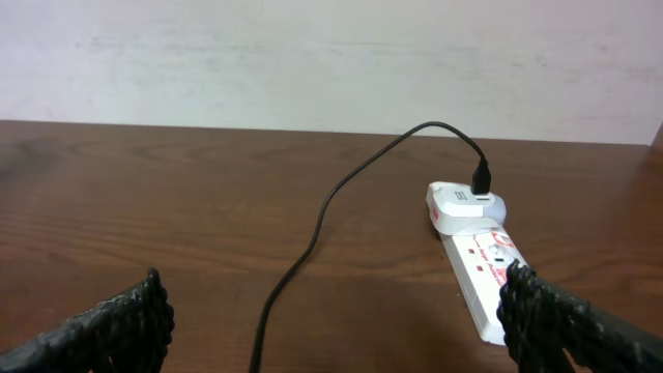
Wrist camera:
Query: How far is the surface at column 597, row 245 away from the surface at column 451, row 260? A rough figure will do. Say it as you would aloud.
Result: Eighteen centimetres.
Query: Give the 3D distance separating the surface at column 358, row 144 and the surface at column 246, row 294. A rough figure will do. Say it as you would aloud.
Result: Thirty-five centimetres.
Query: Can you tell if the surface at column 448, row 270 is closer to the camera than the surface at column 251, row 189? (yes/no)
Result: Yes.
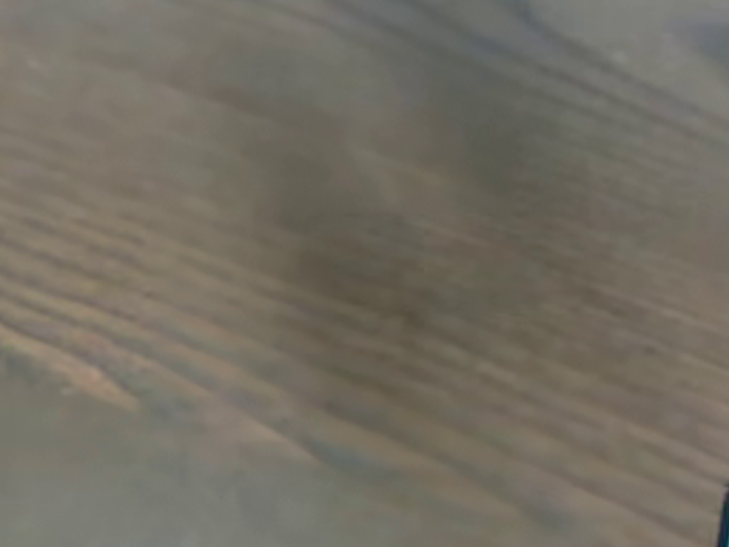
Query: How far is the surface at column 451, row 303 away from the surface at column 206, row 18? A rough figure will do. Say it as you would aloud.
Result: Seventeen centimetres.
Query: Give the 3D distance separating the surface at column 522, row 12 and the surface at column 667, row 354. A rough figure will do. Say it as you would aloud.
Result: Eighteen centimetres.
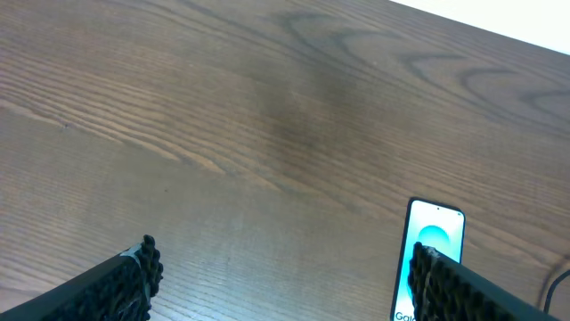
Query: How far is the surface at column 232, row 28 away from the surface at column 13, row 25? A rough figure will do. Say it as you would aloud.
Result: Thirty centimetres.
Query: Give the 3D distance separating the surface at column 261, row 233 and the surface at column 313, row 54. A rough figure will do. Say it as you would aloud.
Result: Twenty-seven centimetres.
